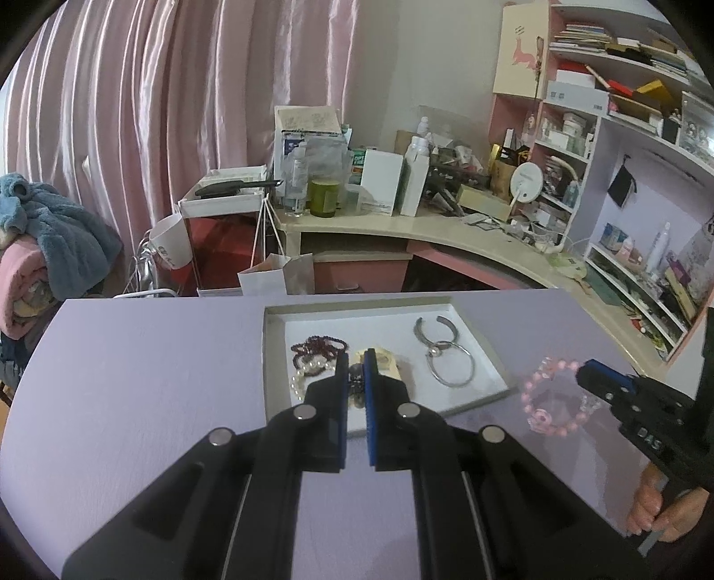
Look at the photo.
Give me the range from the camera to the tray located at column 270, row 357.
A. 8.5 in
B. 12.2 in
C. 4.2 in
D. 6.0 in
B. 12.2 in
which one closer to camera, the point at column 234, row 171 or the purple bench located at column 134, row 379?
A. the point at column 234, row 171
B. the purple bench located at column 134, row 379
B. the purple bench located at column 134, row 379
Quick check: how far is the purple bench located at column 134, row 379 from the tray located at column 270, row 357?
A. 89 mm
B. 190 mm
B. 190 mm
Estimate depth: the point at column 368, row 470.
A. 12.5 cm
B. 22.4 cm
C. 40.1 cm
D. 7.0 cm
B. 22.4 cm
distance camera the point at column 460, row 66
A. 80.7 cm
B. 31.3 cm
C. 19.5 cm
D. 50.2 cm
A. 80.7 cm
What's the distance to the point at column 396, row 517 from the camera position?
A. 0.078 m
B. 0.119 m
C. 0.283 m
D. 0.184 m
D. 0.184 m
